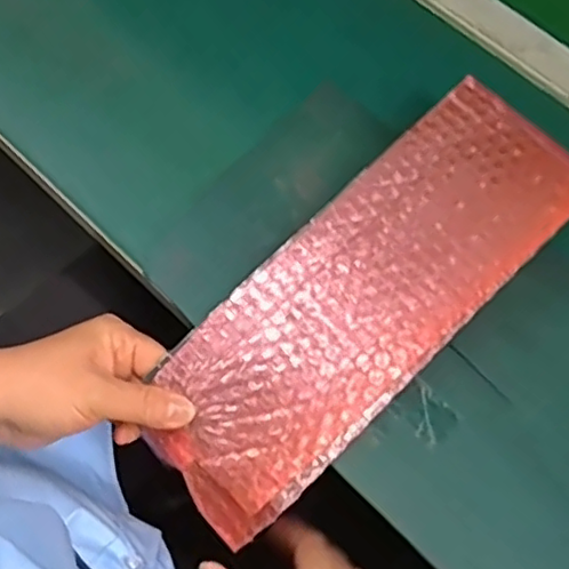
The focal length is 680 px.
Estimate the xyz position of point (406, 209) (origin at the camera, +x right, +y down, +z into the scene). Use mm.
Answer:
(70, -48, 433)

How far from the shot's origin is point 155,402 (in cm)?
38.5

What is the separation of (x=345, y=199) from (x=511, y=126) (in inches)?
4.44

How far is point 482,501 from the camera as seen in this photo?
16.84 inches

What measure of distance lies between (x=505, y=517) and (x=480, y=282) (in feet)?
0.427

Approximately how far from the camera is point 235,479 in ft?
1.276

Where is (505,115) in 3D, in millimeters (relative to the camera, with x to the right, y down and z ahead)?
(133, -108, 452)

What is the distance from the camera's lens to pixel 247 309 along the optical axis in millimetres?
409

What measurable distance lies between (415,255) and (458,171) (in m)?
0.061

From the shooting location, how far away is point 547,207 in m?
0.440

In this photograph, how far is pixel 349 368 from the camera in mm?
407

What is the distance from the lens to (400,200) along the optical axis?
43.3 centimetres

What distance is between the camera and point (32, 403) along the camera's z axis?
36.6 centimetres

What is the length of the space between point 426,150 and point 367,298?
0.337 ft

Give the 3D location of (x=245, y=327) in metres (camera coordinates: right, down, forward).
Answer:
(-0.026, 0.023, 0.406)

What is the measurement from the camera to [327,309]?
0.412m
